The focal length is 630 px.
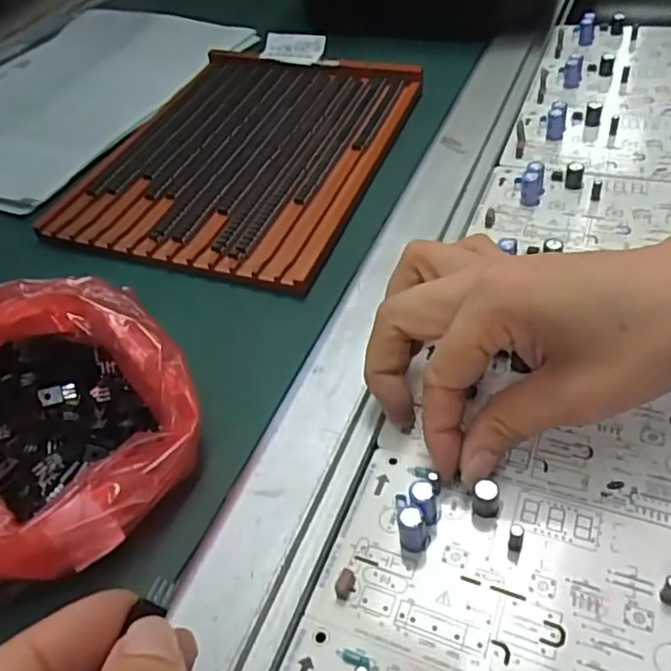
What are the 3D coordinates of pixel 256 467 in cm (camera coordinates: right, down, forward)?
(-3.3, 5.5, 26.4)

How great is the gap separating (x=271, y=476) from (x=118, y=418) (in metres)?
0.074

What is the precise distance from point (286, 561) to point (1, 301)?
0.560 feet

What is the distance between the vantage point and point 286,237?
36.1cm

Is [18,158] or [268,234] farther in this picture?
[18,158]

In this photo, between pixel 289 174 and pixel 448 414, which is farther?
pixel 289 174

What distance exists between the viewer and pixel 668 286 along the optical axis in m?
0.218

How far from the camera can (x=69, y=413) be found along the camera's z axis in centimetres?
28.3

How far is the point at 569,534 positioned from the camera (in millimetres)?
237

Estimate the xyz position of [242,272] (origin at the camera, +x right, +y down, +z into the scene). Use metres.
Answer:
(-0.051, -0.034, 0.346)

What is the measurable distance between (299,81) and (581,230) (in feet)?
0.807

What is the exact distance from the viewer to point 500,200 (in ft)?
1.264

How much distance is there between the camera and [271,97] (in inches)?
18.17

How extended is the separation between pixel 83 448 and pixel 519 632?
0.188m

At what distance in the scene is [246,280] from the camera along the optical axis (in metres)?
0.346

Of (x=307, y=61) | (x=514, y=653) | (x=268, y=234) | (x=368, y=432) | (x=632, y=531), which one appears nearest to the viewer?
(x=514, y=653)

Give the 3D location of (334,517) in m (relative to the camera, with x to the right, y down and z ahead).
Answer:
(-0.001, 0.072, 0.249)

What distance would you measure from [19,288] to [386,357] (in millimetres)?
168

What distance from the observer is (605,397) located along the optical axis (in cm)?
21.9

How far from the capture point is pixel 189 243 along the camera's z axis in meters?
0.361

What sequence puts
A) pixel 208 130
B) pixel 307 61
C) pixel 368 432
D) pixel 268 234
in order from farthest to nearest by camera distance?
pixel 307 61 > pixel 208 130 > pixel 268 234 > pixel 368 432

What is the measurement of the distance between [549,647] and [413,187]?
10.61 inches

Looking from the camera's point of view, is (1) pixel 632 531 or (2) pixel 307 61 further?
(2) pixel 307 61
